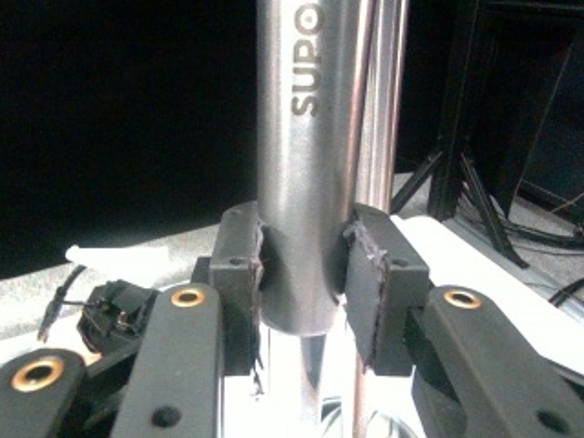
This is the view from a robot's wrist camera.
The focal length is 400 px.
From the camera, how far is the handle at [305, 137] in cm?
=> 8.5
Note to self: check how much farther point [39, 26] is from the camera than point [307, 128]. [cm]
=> 79.2
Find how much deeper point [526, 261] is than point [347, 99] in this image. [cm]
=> 136.2
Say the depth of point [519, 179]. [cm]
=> 132.9
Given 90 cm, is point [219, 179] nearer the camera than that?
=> no
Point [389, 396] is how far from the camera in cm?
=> 37.7
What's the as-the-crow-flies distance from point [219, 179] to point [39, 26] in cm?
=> 64.4
